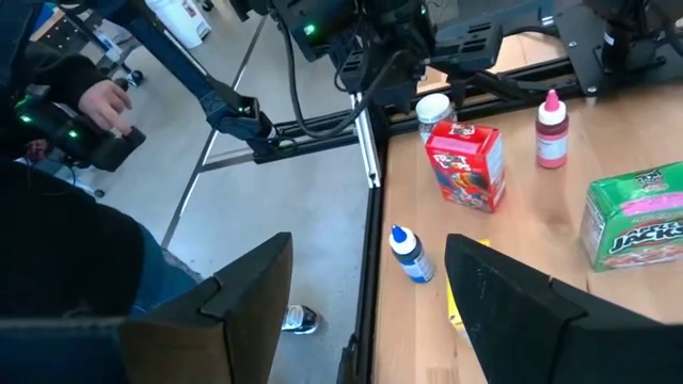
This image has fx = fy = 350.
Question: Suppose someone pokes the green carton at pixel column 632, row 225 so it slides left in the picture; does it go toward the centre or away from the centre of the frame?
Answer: Toward the centre.

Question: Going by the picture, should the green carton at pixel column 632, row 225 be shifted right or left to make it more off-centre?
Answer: Right.

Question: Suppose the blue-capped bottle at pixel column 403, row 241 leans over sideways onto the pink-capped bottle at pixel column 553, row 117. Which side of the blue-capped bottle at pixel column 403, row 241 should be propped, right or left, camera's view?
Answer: Right.

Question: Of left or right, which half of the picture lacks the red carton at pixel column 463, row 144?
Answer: Left.

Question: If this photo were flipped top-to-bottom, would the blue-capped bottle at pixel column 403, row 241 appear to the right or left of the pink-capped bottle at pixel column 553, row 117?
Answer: Left.

